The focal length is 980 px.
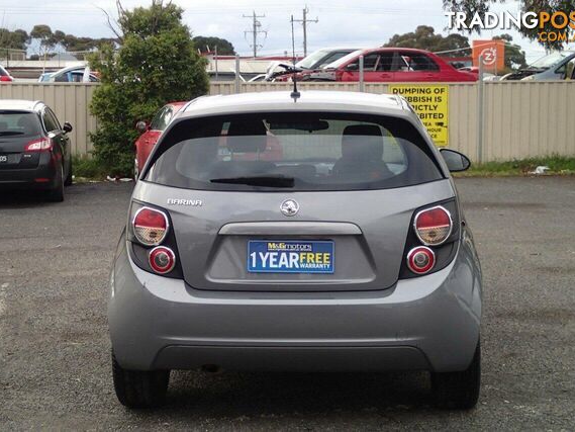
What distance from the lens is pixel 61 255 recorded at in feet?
32.9

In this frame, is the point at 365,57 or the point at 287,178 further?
the point at 365,57

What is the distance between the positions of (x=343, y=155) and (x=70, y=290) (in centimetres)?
412

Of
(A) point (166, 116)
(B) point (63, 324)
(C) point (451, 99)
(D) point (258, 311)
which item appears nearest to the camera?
(D) point (258, 311)

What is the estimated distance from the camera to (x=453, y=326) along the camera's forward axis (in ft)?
14.7

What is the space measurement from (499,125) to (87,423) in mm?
16649

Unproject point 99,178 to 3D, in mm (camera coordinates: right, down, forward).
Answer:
(-3544, -705, 18467)

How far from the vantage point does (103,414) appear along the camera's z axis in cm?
502

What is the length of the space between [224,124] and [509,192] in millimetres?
12077

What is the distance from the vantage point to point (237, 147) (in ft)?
15.6

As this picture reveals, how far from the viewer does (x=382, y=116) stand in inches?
189

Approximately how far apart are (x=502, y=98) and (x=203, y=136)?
16338 millimetres

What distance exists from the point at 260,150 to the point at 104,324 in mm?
2754

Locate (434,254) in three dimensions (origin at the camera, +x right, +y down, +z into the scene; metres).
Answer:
(0.67, 0.18, 4.50)

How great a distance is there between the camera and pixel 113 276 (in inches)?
191

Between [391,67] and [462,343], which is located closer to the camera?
[462,343]

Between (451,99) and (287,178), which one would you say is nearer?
(287,178)

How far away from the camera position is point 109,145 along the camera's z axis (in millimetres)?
18139

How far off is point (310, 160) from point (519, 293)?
374 centimetres

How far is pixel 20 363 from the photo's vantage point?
5.98 metres

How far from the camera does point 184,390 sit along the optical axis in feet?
17.9

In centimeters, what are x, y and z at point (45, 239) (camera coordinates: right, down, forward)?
(-276, 27, 1119)

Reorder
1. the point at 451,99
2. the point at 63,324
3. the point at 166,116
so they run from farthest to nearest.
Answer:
the point at 451,99 → the point at 166,116 → the point at 63,324
